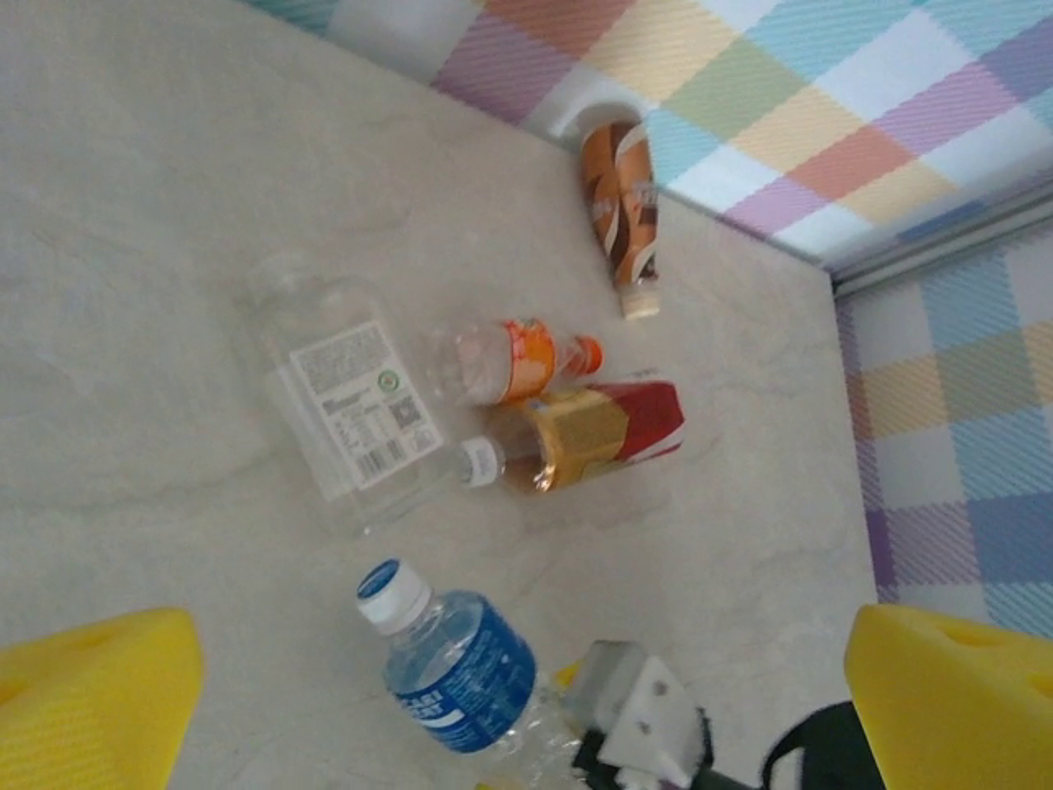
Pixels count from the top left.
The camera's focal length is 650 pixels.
**Question:** What's the camera's distance to the white cap at (392,593)?
**Answer:** I'd say 30.2 centimetres.

**Question:** What is the depth value of the bottle at (458,670)?
**Answer:** Around 29.1 centimetres.

**Question:** i wonder if the white cap at (392,593) is wider than 1 centimetre
Reply YES or NO.
**Answer:** YES

